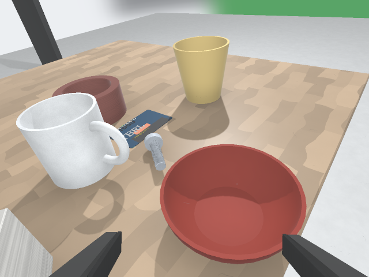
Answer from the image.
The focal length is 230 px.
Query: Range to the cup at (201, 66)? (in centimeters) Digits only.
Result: 32.7
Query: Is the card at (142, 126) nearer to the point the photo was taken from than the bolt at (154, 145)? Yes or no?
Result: No
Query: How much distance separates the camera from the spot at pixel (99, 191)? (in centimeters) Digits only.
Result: 24.3
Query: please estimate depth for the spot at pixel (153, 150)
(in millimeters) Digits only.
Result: 264
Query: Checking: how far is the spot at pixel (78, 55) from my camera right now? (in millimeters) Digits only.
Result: 692
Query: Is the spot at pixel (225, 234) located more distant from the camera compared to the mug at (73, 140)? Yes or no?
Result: No
